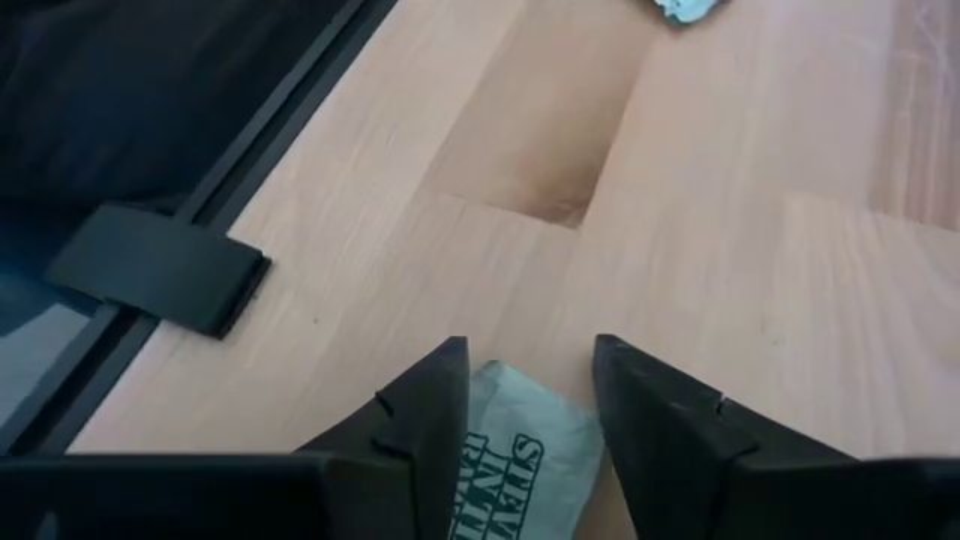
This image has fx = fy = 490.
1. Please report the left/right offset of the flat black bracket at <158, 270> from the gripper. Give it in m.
left: 0.090m
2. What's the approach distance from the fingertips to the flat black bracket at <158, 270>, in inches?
0.5in
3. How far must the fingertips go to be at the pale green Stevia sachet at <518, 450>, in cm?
2.2cm
